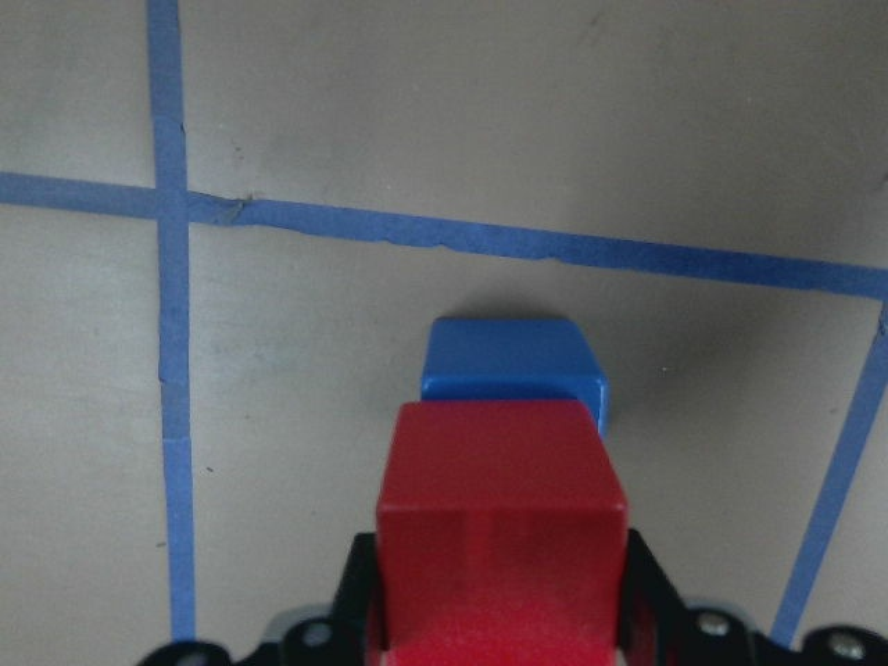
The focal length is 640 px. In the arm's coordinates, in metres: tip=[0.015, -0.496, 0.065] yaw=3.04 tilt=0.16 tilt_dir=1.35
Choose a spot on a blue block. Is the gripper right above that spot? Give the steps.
Blue block: at (479, 360)
Where the gripper would land: (494, 567)
Gap right in the image ≈ -0.002 m
Gap up in the image ≈ 0.044 m
Image right, in the arm's axes = (cos(yaw), sin(yaw)) = (cos(3.04), sin(3.04)) = (-0.995, 0.101)
Image up, in the arm's axes = (-sin(yaw), cos(yaw)) = (-0.101, -0.995)
Move = gap right · image right + gap up · image up = -0.002 · (-0.995, 0.101) + 0.044 · (-0.101, -0.995) = (-0.002, -0.044) m
New position = tip + move = (0.015, -0.496) + (-0.002, -0.044) = (0.013, -0.540) m
Distance to move = √((-0.002)² + (-0.044)²) = 0.044 m
Lined up (within 0.02 m)? 0.044 ≥ 0.02, so no
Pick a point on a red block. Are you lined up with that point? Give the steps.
Red block: at (501, 512)
Where the gripper would land: (494, 567)
Gap right in the image ≈ 0.000 m
Gap up in the image ≈ 0.032 m
Image right, in the arm's axes = (cos(yaw), sin(yaw)) = (cos(3.04), sin(3.04)) = (-0.995, 0.101)
Image up, in the arm's axes = (-sin(yaw), cos(yaw)) = (-0.101, -0.995)
Move = gap right · image right + gap up · image up = 0.000 · (-0.995, 0.101) + 0.032 · (-0.101, -0.995) = (-0.003, -0.032) m
New position = tip + move = (0.015, -0.496) + (-0.003, -0.032) = (0.012, -0.528) m
Distance to move = √((-0.003)² + (-0.032)²) = 0.032 m
Lined up (within 0.02 m)? 0.032 ≥ 0.02, so no
